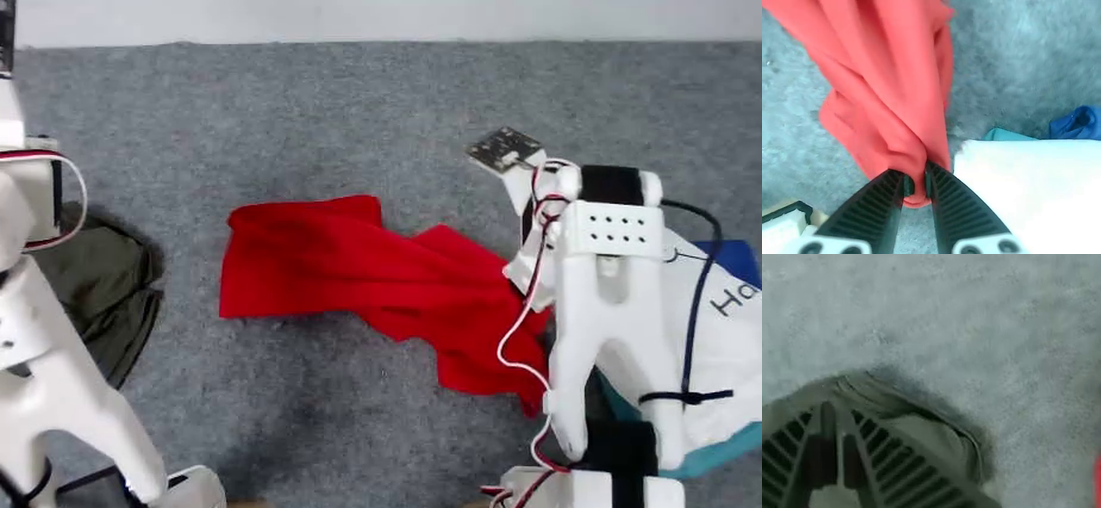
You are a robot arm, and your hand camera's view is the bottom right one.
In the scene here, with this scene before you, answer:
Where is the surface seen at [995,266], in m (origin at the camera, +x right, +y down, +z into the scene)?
(0.049, -0.089, 0.415)

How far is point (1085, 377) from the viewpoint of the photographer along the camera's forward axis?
0.374m

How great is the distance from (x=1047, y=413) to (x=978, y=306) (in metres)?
0.095

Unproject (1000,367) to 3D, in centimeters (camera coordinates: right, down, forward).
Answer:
(4.8, -1.0, 38.7)

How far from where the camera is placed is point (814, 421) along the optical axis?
123mm

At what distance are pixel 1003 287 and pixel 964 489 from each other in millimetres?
324

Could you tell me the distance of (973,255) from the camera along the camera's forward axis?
42.3cm

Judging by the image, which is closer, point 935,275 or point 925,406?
point 925,406

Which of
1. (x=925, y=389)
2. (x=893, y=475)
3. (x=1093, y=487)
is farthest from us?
(x=925, y=389)

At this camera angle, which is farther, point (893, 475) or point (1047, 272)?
point (1047, 272)

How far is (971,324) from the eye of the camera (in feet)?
1.323

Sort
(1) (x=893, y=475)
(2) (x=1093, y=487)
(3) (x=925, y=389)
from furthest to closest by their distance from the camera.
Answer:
(3) (x=925, y=389)
(2) (x=1093, y=487)
(1) (x=893, y=475)

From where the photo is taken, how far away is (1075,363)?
0.378 meters

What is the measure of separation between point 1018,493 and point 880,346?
14.5cm

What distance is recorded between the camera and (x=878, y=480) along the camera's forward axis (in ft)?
0.350

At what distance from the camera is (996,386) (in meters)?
0.383

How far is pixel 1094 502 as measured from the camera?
34.7cm

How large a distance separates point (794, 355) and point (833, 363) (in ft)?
0.120

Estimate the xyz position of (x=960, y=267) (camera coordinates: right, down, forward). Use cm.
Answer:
(2.4, -9.0, 42.1)

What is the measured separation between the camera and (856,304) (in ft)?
1.411

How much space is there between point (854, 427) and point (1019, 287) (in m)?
0.304

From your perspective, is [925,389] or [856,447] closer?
[856,447]

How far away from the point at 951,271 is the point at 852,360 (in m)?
0.106
